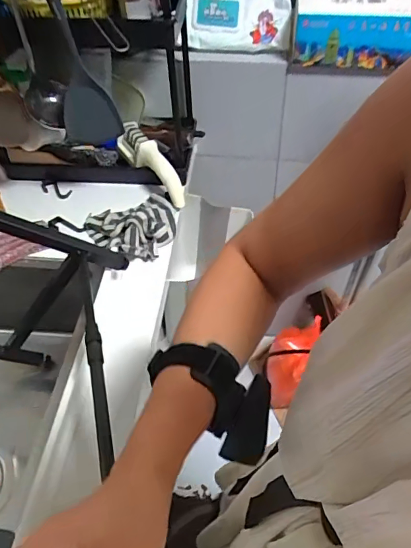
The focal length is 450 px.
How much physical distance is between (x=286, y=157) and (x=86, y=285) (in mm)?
540

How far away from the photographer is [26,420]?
3.353 ft

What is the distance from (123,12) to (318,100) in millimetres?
433

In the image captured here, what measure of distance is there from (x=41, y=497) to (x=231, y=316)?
355 mm

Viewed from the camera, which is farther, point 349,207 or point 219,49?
point 219,49

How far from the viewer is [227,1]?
2.848 ft

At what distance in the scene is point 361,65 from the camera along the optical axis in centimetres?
86.3

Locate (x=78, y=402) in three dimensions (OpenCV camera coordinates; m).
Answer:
(-0.168, 0.171, 0.596)

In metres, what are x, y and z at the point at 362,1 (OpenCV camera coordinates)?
(0.283, -0.490, 0.835)

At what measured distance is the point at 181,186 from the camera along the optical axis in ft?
3.022

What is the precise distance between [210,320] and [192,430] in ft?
0.334

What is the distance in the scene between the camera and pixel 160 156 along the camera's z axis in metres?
0.878

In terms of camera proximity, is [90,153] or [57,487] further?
[90,153]

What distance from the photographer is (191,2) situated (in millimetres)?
857

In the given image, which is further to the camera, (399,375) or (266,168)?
(266,168)

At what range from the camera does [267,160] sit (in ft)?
3.457

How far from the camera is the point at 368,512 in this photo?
0.245 metres

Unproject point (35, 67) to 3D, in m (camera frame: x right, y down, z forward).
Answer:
(-0.284, -0.343, 0.775)

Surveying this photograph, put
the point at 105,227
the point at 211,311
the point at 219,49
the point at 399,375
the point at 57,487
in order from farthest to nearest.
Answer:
the point at 219,49 > the point at 105,227 > the point at 57,487 > the point at 211,311 > the point at 399,375

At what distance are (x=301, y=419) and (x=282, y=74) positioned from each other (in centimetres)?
78.0

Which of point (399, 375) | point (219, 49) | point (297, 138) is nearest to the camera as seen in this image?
point (399, 375)

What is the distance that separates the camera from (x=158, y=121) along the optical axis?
972 millimetres

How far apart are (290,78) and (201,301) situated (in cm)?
67.5
